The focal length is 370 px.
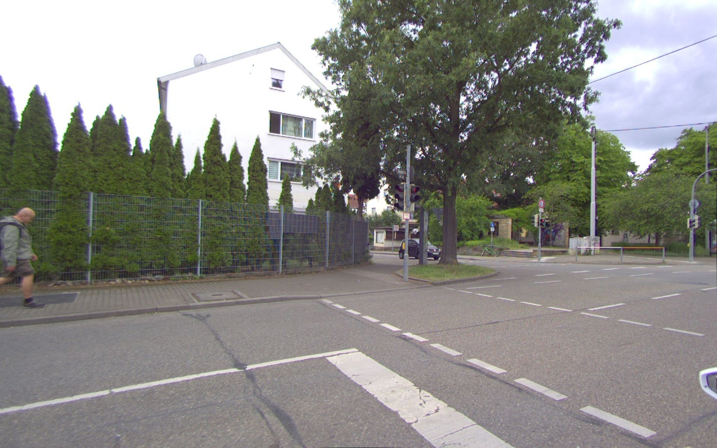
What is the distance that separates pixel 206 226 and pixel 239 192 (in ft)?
4.55

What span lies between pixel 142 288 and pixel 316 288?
390cm

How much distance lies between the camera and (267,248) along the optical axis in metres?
11.8

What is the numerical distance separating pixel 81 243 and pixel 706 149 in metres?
50.7

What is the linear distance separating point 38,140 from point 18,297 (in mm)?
3743

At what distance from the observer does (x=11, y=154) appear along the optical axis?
8100 millimetres

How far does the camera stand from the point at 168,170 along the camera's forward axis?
9.94 metres

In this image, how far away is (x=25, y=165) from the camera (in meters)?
8.16

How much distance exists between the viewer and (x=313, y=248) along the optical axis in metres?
13.3

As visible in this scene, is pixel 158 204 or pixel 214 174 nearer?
pixel 158 204

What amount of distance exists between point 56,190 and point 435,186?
1261cm

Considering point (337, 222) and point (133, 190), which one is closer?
point (133, 190)

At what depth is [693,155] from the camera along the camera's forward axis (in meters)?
37.1

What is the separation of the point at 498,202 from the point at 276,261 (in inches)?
1690

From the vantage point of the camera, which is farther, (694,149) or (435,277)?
(694,149)

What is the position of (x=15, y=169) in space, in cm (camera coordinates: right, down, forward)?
(-757, -121, 806)

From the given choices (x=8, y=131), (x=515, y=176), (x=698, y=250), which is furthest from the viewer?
(x=515, y=176)

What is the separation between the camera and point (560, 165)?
41.0m

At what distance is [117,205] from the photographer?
9.10m

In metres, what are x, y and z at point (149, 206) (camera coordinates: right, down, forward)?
(-5.49, -0.51, 9.54)

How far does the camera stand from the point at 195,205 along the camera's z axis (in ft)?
33.5

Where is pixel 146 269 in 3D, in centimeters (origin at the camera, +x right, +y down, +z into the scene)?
(-563, 108, 967)

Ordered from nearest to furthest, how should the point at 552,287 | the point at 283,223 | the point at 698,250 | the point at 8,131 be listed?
the point at 8,131 → the point at 552,287 → the point at 283,223 → the point at 698,250
